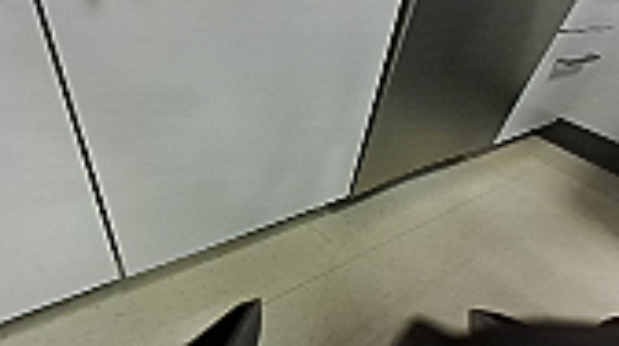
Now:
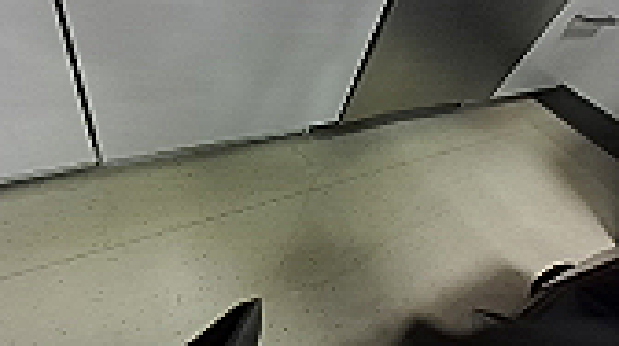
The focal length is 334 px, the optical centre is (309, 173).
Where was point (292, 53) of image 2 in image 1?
[297, 145]
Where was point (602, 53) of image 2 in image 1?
[592, 84]
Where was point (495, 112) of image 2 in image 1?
[502, 154]
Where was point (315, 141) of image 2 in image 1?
[329, 215]
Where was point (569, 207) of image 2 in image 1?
[601, 245]
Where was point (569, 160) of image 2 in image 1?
[587, 192]
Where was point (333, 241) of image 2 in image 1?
[364, 323]
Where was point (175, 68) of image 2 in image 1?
[189, 180]
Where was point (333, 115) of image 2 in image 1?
[343, 191]
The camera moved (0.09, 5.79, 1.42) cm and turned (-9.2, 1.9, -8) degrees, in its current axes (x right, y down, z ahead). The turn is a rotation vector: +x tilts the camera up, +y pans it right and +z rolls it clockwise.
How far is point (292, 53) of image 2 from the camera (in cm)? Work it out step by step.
Same point in image 1: (297, 145)
Lens distortion: small
Corrected for the turn = (297, 145) rotated by (9.2, -1.9, 8) degrees = (293, 88)
Shift in y = 88 - 53 = 35 px
Pixels from centre = 88 - 173 = -85 px
Depth = (focal length · move down - pixels from centre · move ahead) / shift = (334 · 5.79 - (-85) · 1.42) / 35 = (1933.86 - (-120.7)) / 35 = 2054.56 / 35 = 58.7 cm
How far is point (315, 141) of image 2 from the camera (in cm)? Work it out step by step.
Same point in image 1: (329, 215)
Lens distortion: small
Corrected for the turn = (329, 215) rotated by (9.2, -1.9, 8) degrees = (316, 163)
Shift in y = 163 - 141 = 22 px
Pixels from centre = 163 - 173 = -10 px
Depth = (focal length · move down - pixels from centre · move ahead) / shift = (334 · 5.79 - (-10) · 1.42) / 22 = (1933.86 - (-14.2)) / 22 = 1948.06 / 22 = 88.5 cm
